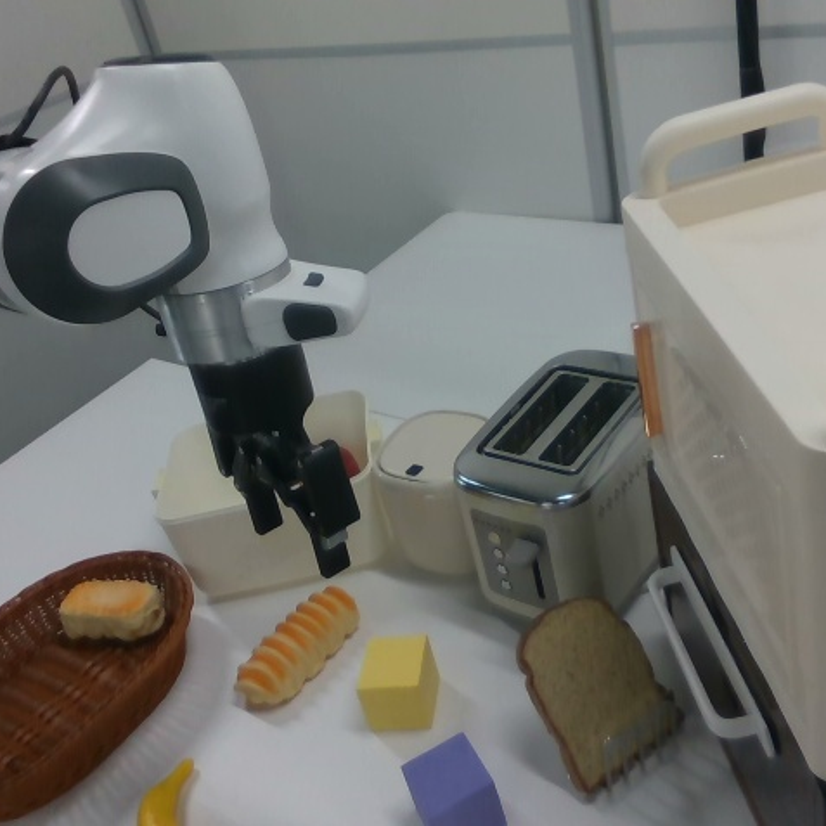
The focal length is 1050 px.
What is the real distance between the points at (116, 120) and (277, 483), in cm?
25.1
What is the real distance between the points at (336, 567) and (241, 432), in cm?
11.4
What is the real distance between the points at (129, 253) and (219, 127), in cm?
9.4
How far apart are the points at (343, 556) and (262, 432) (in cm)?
10.4
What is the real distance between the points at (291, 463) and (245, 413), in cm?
4.6
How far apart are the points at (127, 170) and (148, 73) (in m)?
0.059
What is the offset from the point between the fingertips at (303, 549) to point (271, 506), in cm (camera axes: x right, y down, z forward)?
-2.7, -2.9, 2.7
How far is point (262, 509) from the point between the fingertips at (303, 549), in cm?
4.8
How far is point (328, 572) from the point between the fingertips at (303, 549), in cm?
5.0
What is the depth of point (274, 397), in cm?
66.8
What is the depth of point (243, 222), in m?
0.621
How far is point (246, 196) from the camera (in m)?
0.616
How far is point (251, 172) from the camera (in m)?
0.618
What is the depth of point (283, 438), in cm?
68.0
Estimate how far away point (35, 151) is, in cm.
56.8
